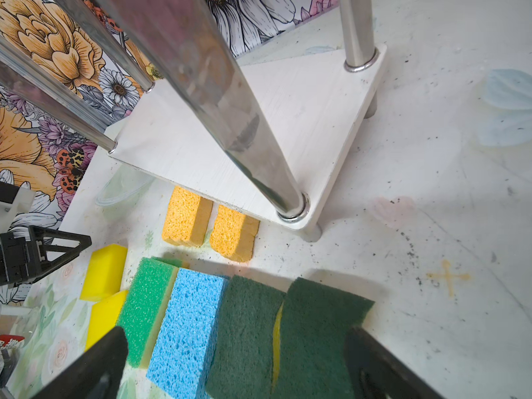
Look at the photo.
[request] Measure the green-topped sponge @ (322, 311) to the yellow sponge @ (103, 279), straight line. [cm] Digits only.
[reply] 35.9
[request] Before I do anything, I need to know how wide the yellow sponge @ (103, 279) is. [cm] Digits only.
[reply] 6.5
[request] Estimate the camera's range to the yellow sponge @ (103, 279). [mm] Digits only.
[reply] 385
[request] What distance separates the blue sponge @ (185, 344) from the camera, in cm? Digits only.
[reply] 24.7
